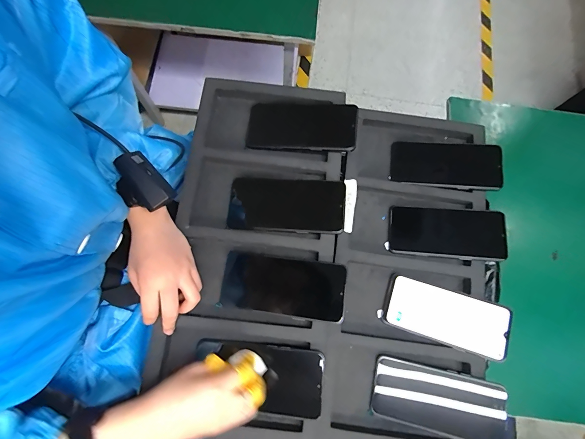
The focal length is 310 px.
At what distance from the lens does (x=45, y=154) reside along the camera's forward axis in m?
0.234

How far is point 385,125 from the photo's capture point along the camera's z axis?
0.520 m

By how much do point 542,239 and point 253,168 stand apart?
0.669 metres

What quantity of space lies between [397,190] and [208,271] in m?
0.311

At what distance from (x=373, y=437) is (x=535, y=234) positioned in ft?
1.930

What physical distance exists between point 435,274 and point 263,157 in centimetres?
31.0

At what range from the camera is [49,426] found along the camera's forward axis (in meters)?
0.281

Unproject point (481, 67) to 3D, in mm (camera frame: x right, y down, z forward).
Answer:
(765, -613, 1253)

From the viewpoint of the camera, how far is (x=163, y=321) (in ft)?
1.187

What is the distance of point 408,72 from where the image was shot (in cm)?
133.5

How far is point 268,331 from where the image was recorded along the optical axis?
1.317ft

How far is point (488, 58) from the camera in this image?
1275 mm

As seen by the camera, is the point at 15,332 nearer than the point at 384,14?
Yes

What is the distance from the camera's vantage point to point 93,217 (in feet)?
0.910

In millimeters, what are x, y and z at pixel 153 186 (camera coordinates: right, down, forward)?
(-158, -37, 351)

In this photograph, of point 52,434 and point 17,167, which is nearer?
point 17,167

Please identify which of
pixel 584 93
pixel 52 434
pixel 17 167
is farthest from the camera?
pixel 584 93

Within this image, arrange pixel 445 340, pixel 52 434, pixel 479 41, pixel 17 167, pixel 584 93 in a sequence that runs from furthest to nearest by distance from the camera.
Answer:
pixel 479 41 → pixel 584 93 → pixel 445 340 → pixel 52 434 → pixel 17 167

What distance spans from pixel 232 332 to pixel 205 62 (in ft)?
3.394

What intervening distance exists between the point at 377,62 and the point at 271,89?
1.117m

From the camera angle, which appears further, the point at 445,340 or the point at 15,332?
the point at 445,340

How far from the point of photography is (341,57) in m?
1.265

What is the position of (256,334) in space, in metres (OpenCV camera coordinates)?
(-0.047, 0.150, 0.404)
